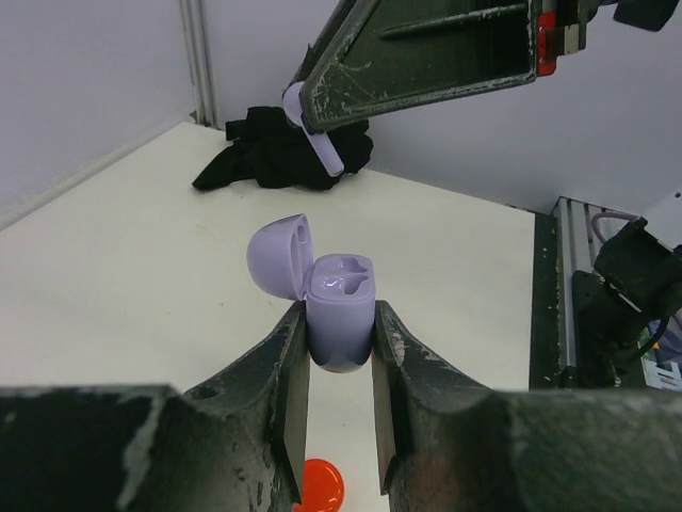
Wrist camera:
From the viewpoint of this photo, the point at (334, 121) is 13.5 centimeters away.
Of the point at (417, 352) and the open lilac case at (341, 293), the more remote from the camera is the open lilac case at (341, 293).
The photo places the point at (451, 383) at a depth of 7.8 centimeters.
Checking the point at (596, 275) against the point at (648, 195), the farther from the camera turns out to be the point at (648, 195).
The estimated depth of the point at (342, 331) from the camera is 11.4 centimeters.
